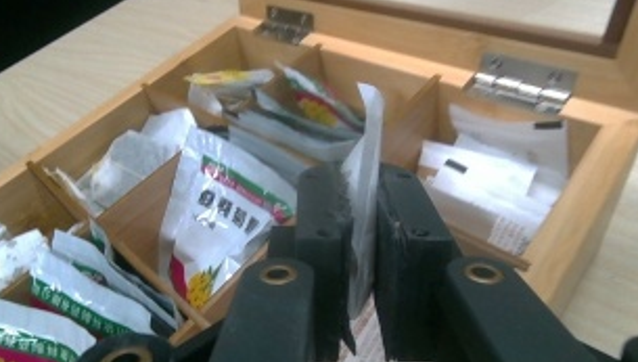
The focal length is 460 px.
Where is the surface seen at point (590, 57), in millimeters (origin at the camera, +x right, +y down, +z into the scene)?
(100, -45, 167)

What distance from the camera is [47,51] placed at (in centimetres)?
49.1

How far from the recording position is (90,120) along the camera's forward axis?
233 mm

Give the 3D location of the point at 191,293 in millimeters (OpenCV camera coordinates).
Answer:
(-50, 45, 180)

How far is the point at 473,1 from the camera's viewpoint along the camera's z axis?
38.4cm

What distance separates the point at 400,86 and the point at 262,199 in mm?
88

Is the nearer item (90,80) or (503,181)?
(503,181)

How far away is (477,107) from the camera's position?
0.192 meters

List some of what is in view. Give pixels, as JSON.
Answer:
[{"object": "thin clear-white sachet", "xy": [367, 128]}]

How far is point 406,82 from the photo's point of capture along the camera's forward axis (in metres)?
0.210

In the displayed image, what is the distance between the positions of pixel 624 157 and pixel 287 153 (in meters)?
0.117

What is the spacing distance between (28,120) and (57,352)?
32.4 cm

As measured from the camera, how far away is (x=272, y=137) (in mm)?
189

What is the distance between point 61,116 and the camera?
1.286ft

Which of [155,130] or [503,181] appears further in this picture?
[155,130]

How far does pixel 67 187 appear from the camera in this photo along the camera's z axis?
0.199 meters

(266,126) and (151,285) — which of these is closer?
(151,285)
